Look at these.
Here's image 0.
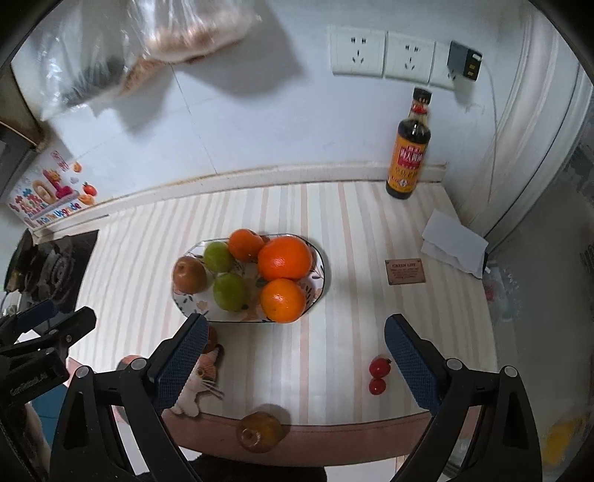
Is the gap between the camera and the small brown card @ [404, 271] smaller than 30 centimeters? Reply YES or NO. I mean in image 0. NO.
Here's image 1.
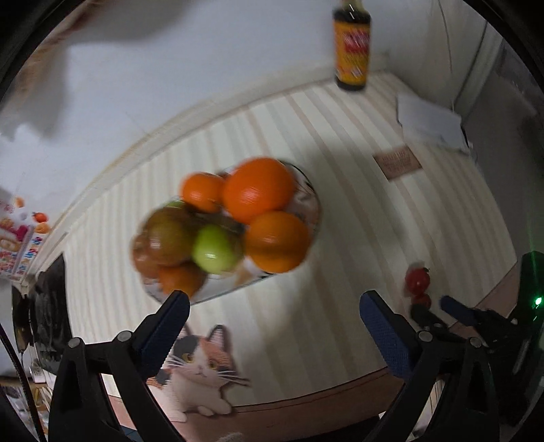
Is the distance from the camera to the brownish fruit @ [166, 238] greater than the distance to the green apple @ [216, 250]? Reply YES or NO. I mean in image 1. NO.
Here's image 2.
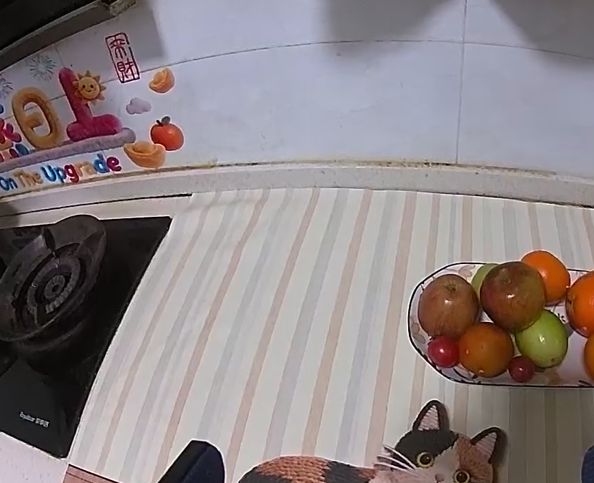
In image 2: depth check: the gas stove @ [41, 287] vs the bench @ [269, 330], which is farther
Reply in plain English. I think the gas stove.
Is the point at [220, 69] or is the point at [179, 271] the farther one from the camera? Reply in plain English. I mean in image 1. That's the point at [220, 69].
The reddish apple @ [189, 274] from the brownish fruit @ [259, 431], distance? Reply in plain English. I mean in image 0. It comes to 26 centimeters.
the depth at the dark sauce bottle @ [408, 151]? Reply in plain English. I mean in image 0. 35 centimeters from the camera.
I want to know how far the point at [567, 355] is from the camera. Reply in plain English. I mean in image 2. Looks like 38 centimeters.
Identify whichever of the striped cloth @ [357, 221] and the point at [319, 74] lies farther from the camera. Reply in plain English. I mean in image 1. The point at [319, 74] is the farther one.
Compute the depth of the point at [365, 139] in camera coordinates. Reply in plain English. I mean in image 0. That's 41 centimeters.
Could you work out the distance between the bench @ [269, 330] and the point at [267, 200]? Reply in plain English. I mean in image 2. ~23 centimeters
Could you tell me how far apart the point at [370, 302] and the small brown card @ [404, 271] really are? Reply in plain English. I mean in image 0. That's roughly 9 centimeters.
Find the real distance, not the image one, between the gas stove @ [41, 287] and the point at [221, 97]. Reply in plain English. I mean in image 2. 41 centimeters
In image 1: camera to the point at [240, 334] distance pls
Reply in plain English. Its depth is about 24 centimeters.
